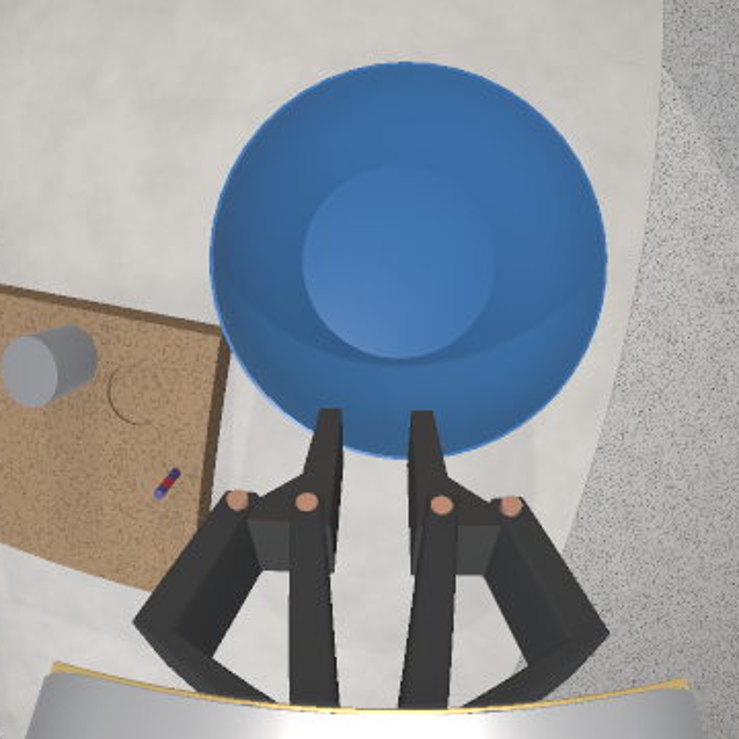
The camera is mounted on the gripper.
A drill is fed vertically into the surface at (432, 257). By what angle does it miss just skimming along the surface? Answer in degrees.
90

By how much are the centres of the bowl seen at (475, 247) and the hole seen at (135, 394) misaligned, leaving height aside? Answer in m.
0.17

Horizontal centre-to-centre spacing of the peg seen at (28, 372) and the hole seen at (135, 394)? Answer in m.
0.05

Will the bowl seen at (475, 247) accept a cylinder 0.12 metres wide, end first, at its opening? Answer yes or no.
Yes

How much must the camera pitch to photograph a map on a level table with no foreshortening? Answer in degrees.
11

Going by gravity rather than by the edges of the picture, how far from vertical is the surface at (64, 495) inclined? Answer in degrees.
90

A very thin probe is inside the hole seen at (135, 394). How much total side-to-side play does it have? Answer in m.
0.04

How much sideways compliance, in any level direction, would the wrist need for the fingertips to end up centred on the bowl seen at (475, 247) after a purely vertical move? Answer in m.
0.06

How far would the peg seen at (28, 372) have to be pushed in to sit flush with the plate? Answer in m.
0.05

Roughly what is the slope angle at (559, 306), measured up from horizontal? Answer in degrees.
68

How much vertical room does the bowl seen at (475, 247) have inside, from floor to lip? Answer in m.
0.08

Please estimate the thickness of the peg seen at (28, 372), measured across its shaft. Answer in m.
0.04

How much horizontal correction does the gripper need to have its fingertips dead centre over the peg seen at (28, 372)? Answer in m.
0.18

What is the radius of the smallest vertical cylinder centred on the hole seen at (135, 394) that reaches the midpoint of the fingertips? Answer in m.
0.13

